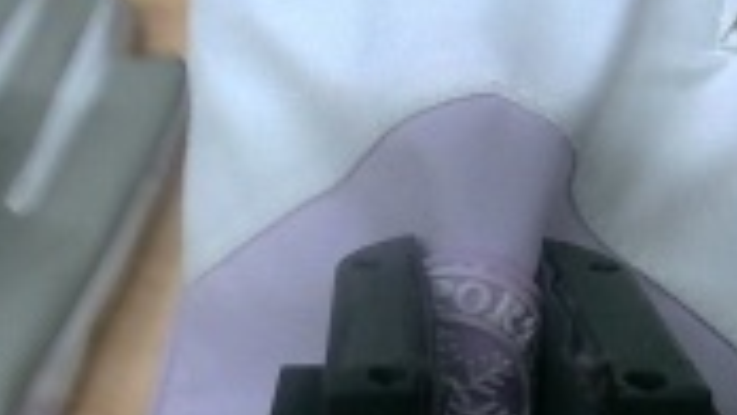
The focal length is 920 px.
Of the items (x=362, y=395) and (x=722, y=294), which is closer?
(x=362, y=395)

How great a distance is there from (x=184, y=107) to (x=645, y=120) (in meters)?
0.159

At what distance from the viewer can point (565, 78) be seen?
11.3 centimetres

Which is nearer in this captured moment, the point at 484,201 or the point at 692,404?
the point at 692,404

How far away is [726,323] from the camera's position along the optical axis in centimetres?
11.1

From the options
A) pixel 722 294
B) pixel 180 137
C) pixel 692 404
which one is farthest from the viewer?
pixel 180 137

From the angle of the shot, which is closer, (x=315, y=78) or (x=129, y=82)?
(x=315, y=78)

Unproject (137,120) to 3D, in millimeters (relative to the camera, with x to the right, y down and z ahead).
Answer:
(-61, -22, 246)

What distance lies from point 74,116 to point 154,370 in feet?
0.238

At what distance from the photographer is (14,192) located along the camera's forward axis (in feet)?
0.774

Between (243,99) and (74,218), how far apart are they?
0.125 metres

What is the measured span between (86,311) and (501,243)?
0.486ft

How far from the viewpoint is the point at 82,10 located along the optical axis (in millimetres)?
272

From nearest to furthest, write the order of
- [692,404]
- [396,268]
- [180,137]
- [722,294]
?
[692,404] → [396,268] → [722,294] → [180,137]

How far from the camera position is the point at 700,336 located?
0.108 metres

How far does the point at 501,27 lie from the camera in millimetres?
112

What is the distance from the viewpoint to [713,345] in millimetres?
108

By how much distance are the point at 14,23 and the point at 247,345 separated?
0.624 feet

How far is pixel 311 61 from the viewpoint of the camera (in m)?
0.115

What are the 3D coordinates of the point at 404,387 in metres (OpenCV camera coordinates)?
(0.003, 0.015, 0.073)

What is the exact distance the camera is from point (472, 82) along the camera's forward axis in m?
0.106

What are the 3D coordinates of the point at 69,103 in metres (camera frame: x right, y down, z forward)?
(-0.080, -0.027, 0.251)

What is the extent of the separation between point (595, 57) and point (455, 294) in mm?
39
